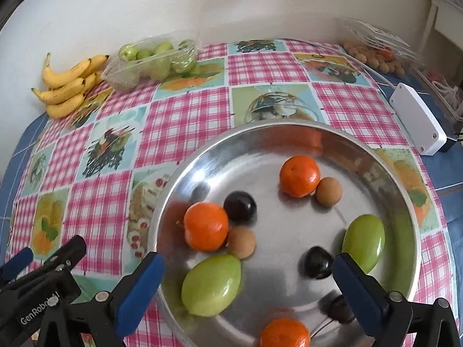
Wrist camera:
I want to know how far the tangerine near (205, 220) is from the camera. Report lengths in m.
Depth: 0.144 m.

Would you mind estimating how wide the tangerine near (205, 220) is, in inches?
Just about 1.3 in.

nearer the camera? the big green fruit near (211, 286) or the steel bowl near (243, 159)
That's the big green fruit.

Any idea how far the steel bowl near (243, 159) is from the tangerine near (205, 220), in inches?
Roughly 3.1 in.

